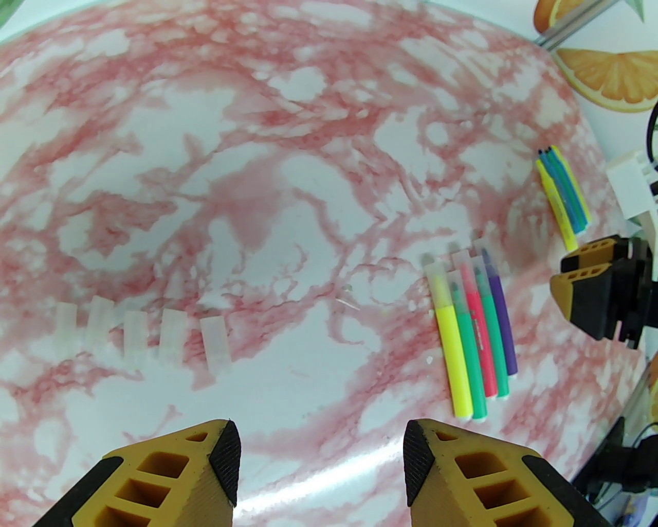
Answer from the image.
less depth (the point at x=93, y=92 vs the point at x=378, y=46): the point at x=93, y=92
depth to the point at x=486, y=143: 325 millimeters
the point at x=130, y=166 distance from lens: 209 millimeters
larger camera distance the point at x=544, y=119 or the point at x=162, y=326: the point at x=544, y=119
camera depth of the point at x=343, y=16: 301 millimeters
